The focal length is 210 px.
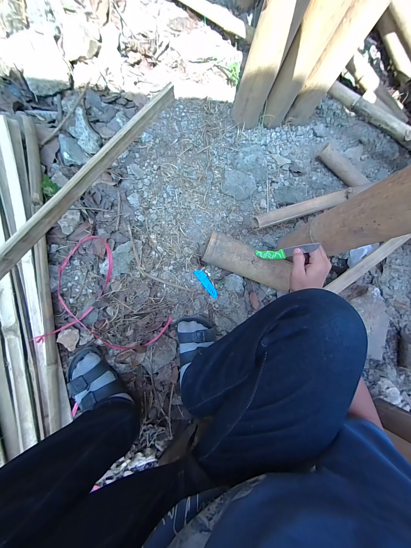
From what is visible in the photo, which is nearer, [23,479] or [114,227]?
[23,479]

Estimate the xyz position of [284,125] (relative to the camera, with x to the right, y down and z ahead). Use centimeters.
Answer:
(26.7, -50.4, 69.6)

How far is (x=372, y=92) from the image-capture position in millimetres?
716

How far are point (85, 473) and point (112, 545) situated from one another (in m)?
0.101

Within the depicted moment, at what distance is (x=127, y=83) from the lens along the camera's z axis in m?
0.653

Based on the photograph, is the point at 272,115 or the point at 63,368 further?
the point at 272,115

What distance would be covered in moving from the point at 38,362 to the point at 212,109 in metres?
0.881

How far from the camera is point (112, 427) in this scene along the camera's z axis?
0.422 m

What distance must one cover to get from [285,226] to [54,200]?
0.623 meters

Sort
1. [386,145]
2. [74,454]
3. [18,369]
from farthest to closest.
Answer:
1. [386,145]
2. [18,369]
3. [74,454]

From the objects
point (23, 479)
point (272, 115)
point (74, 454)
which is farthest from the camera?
point (272, 115)

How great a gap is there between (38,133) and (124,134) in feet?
1.675

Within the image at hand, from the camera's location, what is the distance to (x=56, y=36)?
595mm

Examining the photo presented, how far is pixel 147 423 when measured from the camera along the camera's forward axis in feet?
1.827

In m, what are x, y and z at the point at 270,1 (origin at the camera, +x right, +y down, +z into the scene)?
(0.126, -0.529, 0.399)

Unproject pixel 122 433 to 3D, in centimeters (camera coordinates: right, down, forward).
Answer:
(-17.7, 34.1, 44.0)

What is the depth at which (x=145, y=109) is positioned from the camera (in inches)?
11.24

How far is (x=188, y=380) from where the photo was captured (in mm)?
483

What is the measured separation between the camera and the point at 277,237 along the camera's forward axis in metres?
0.666

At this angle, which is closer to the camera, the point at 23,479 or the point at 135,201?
the point at 23,479

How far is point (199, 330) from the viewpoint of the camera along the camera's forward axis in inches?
21.78

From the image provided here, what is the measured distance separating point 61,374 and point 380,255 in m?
0.955

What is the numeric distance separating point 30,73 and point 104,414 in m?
0.916
